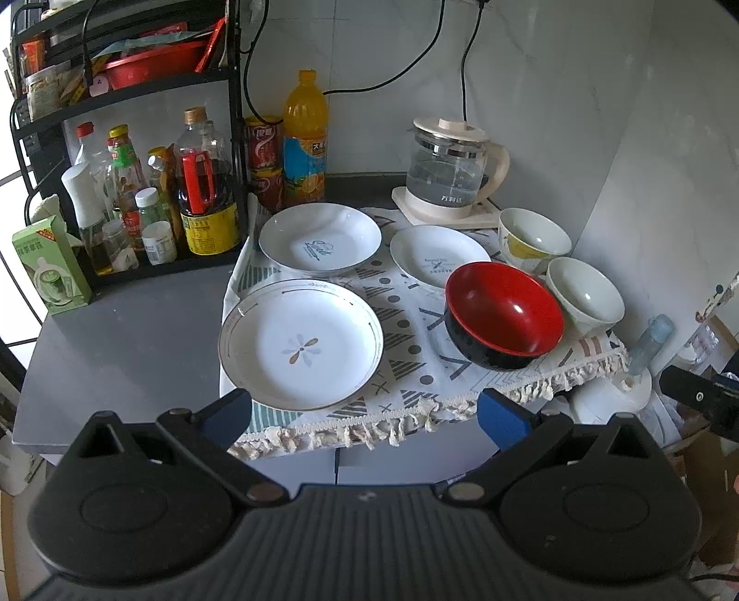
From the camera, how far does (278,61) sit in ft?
1.638

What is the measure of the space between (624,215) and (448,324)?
0.936 m

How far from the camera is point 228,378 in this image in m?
0.374

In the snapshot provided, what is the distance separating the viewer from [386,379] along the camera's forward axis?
1.277ft

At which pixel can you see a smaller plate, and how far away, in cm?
(439,256), 57.7 cm

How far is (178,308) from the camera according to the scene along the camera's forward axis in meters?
0.461

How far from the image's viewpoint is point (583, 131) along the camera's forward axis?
29.87 inches

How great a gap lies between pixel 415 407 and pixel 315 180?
1.464ft

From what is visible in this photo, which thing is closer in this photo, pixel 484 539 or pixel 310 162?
pixel 484 539

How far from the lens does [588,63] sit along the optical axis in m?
0.608

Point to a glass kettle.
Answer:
(450, 168)

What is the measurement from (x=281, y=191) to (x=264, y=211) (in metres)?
0.058

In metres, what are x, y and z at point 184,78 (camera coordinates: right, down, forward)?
(-0.247, -0.318, 0.354)

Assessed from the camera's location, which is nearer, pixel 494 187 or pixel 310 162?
pixel 310 162

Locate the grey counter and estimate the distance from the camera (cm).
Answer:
(124, 342), 40.5 cm

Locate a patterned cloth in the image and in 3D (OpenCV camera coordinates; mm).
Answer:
(406,365), at (50, 66, 402)

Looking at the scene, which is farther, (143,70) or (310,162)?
(310,162)

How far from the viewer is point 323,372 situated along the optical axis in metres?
0.396

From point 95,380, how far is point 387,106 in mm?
698

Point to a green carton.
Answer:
(51, 270)

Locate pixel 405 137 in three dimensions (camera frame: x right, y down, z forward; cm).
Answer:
(8.8, -36.7, 67.9)

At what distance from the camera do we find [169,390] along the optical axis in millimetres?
360

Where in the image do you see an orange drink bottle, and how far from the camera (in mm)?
(305,138), 550 mm
